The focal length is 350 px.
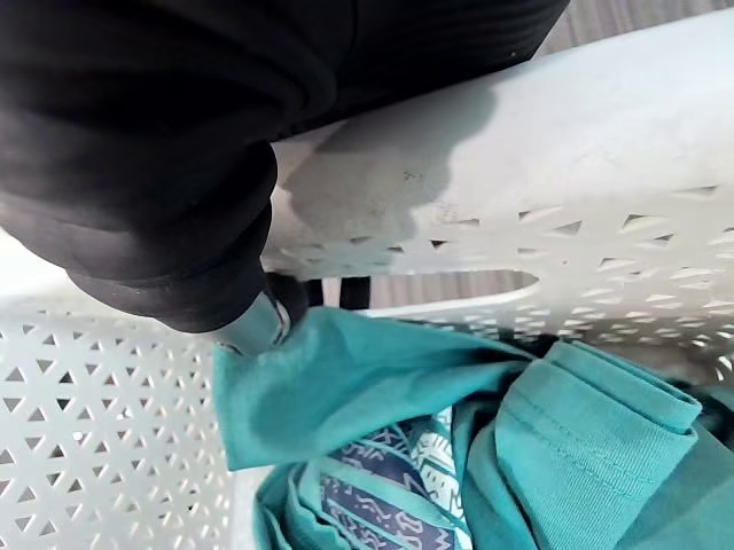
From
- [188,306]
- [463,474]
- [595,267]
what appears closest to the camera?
[188,306]

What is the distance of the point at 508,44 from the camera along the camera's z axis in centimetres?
6.8

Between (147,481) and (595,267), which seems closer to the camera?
(595,267)

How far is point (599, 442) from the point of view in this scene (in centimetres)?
11.9

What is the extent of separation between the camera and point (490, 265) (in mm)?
96

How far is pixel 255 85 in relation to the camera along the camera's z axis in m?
0.045

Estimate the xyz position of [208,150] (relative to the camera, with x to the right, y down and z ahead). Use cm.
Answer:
(-2.0, -1.9, 4.6)

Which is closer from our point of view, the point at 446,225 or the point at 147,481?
the point at 446,225

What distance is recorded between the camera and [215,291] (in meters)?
0.067

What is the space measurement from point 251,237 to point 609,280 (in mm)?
100

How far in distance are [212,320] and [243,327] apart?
12mm

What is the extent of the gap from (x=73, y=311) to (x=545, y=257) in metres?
0.179

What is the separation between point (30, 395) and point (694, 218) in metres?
0.217

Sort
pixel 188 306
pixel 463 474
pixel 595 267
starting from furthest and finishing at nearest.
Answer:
1. pixel 463 474
2. pixel 595 267
3. pixel 188 306

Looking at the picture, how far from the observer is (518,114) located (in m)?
0.064

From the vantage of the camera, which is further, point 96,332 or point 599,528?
point 96,332

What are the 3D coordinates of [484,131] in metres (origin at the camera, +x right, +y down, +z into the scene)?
(0.024, -0.031, 0.067)

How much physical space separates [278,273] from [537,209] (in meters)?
0.076

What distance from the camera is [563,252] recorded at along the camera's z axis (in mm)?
87

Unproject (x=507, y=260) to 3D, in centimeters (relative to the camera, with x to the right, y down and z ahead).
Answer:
(4.0, -0.8, 9.2)

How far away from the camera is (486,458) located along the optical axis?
0.143m

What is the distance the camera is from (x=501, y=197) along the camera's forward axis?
7.0 centimetres
